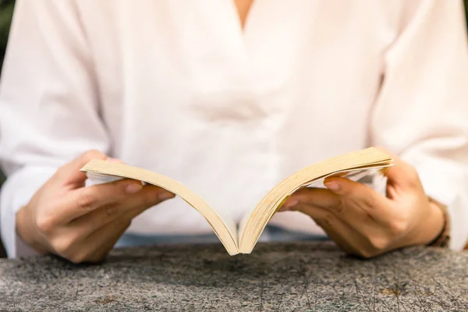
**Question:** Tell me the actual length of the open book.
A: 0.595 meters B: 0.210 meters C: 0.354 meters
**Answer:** B

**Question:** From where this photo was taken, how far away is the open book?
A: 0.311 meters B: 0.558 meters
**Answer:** B

